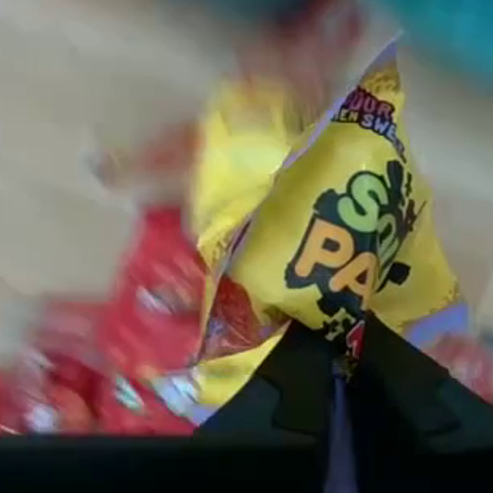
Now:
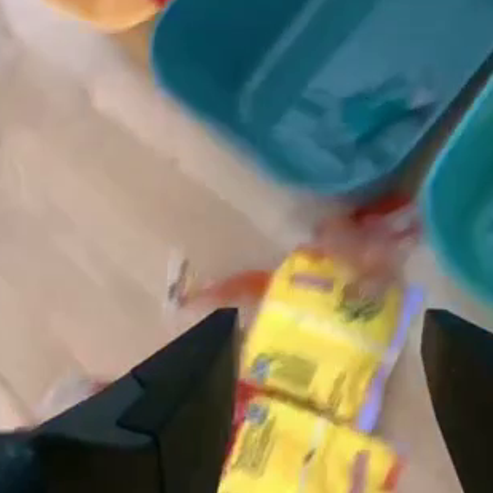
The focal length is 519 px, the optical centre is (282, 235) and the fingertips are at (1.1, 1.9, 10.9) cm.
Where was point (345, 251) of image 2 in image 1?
[274, 65]
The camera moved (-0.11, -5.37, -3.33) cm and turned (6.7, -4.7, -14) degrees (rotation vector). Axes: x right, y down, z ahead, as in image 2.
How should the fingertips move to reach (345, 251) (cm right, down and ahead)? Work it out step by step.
Match in image 1: (274, 65)
Lens distortion: small
With the camera's turn undone = (274, 65) rotated by (-6.7, 4.7, 14) degrees = (349, 137)
Shift in y = 137 − 251 = -114 px
Pixels from centre = 137 − 235 = -98 px
Depth = (focal length × move down − pixels from centre × move ahead) ÷ shift = (519 × (-5.37) − (-98) × (-3.33)) ÷ (-114) = (-2787.03 − 326.34) ÷ (-114) = -3113.37 ÷ (-114) = 27.3 cm
Right of the camera = (x − centre x) × depth ÷ focal length = (345 − 282) × 27.3 ÷ 519 = 3.3 cm
Down from the camera = (y − centre y) × depth ÷ focal length = (251 − 235) × 27.3 ÷ 519 = 0.8 cm
Offset = (right, down, depth) − fingertips = (3.3, 0.8, 27.3) − (1.1, 1.9, 10.9) = (2.2, -1.1, 16.4) cm
Is that point where the fingertips would close? no
